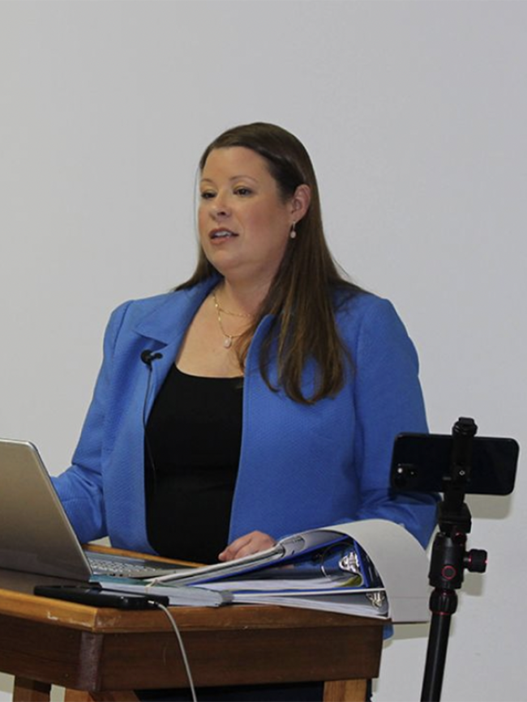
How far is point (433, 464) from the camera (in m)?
3.19
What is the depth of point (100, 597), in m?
2.91
